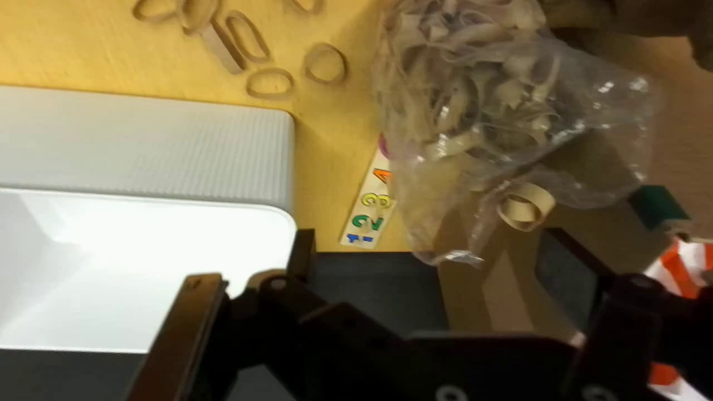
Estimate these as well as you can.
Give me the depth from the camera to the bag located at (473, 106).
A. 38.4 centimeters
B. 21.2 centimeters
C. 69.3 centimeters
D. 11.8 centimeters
B

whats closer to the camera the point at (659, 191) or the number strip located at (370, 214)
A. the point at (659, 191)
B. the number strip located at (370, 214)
A

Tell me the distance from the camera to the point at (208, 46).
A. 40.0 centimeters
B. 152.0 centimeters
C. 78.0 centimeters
A

